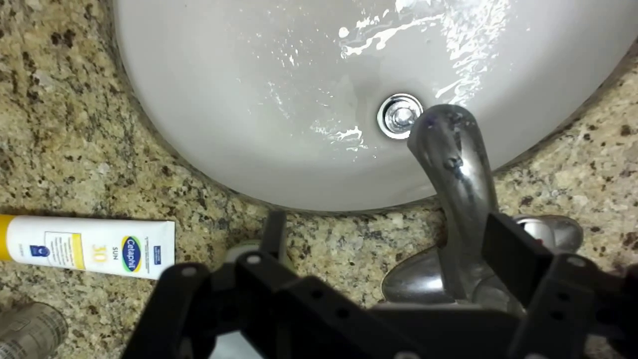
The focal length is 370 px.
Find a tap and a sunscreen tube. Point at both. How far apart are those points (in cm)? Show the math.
Tap: pixel (461, 180), depth ≈ 21.0 cm
Sunscreen tube: pixel (102, 247), depth ≈ 30.8 cm
Offset across the image ≈ 27.0 cm
Depth offset = 30.8 - 21.0 = 9.8 cm
Straight-line distance = sqrt(offset across the image^2 + depth offset^2) = sqrt(27.0^2 + 9.8^2) = 28.7 cm
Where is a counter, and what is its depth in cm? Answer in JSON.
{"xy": [85, 164], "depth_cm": 30.6}
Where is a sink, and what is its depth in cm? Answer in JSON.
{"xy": [224, 100], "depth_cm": 29.3}
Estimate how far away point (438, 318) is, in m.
0.093
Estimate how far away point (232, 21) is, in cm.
27.8
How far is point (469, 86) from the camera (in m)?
0.273
